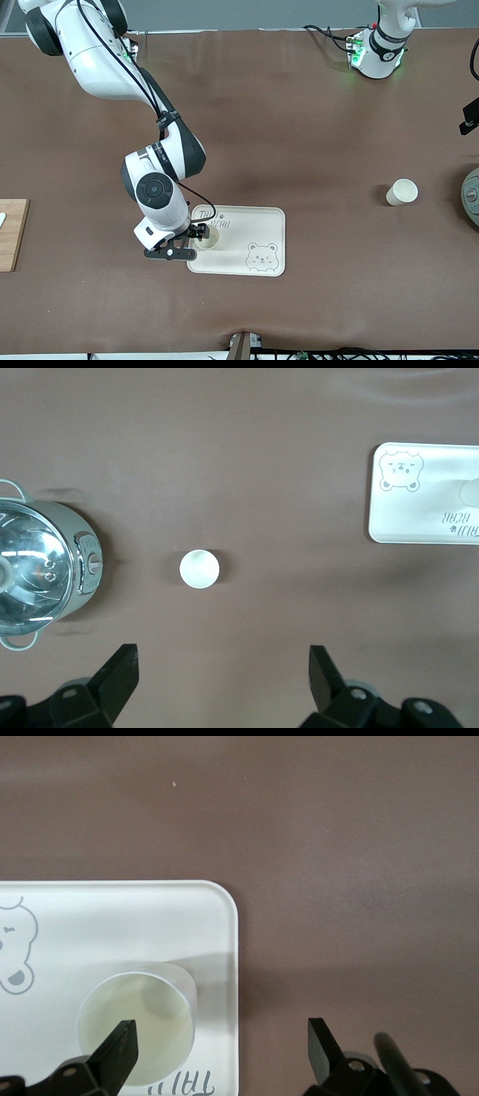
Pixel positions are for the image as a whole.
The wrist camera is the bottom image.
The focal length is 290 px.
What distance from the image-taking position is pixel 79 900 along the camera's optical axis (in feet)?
0.88

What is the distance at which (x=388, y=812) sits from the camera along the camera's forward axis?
10.50 inches

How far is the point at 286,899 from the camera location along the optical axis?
0.27 metres

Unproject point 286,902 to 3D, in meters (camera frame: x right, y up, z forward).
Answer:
(0.043, 0.012, 0.269)

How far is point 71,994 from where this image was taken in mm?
271

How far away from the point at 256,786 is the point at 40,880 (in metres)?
0.22

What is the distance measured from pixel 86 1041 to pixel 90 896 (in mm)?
129

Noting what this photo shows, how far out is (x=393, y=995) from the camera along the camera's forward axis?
0.27 metres

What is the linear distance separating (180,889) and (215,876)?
34 mm

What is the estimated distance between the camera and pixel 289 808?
0.27 m

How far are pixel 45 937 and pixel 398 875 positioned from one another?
334 mm

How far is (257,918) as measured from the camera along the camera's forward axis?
27.0 centimetres

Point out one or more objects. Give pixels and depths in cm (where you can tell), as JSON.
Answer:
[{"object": "tray", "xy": [112, 924], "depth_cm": 26.8}, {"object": "cup", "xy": [138, 1025]}]

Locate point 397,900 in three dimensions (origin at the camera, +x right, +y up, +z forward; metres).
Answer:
(0.148, 0.015, 0.269)

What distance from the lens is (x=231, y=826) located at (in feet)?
0.88
